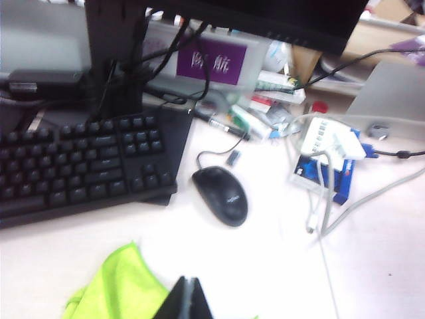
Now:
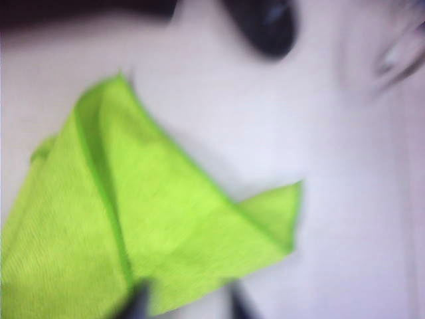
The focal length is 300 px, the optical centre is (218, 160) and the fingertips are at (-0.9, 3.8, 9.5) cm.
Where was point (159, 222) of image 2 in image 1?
out of view
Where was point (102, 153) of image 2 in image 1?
[116, 298]
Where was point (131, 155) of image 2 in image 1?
[136, 299]
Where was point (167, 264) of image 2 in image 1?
out of view
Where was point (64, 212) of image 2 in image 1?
out of view
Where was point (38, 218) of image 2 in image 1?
out of view
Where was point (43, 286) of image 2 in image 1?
out of view
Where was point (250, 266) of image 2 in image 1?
out of view
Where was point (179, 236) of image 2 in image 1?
out of view
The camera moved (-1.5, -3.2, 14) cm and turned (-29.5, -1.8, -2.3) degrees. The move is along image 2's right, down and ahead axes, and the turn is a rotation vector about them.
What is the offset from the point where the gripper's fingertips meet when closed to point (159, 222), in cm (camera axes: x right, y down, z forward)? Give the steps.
Match in image 1: out of view, so can't triangulate
Depth by eye ≈ 22.9 cm
Right of the camera = (x − centre x) × depth / focal length = (159 − 218) × 22.9 / 300 = -4.5 cm
Down from the camera = (y − centre y) × depth / focal length = (222 − 160) × 22.9 / 300 = 4.7 cm
From the fingertips = (right, down, depth) − fingertips = (-4.5, 4.7, 22.9) − (-0.9, 3.8, 9.5) = (-3.6, 0.9, 13.4) cm
Between the fingers? no
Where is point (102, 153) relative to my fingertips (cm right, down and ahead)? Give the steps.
Match in image 1: (116, 298)
Lens distortion: small
Without the rotation = (116, 298) rotated by (29.5, 1.8, 2.3) degrees = (133, 131)
Shift in x = 133 − 102 = 31 px
Pixels from centre = 133 − 218 = -85 px
Depth = (focal length × move right − pixels from centre × move ahead) / shift = (300 × (-1.5) − (-85) × 14) / 31 = (-450 − (-1190)) / 31 = 740 / 31 = 23.9 cm
Right of the camera ≈ -9.1 cm
Down from the camera ≈ -0.5 cm
From the fingertips = (right, down, depth) − fingertips = (-9.1, -0.5, 23.9) − (-0.9, 3.8, 9.5) = (-8.2, -4.3, 14.4) cm
Between the fingers? no
